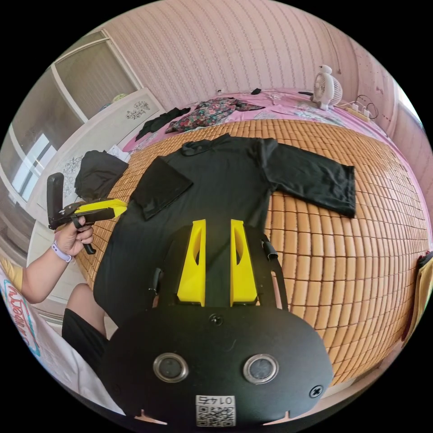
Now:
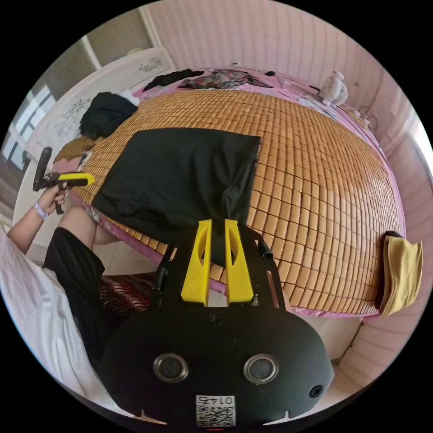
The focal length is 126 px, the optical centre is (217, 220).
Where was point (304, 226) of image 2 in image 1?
[333, 325]
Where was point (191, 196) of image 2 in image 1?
hidden
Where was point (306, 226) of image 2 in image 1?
[335, 324]
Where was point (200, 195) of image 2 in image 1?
hidden
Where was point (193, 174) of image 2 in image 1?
hidden
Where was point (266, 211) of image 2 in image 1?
hidden
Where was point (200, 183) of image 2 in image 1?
hidden
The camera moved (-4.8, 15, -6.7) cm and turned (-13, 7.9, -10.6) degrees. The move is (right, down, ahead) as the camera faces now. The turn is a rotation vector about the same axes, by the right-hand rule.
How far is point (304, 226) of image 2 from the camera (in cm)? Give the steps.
Match in image 1: (333, 325)
Lens distortion: too large to triangulate
Depth ~ 22.3 cm
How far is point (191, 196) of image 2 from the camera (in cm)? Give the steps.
Match in image 1: hidden, so can't triangulate
Depth ~ 26.1 cm
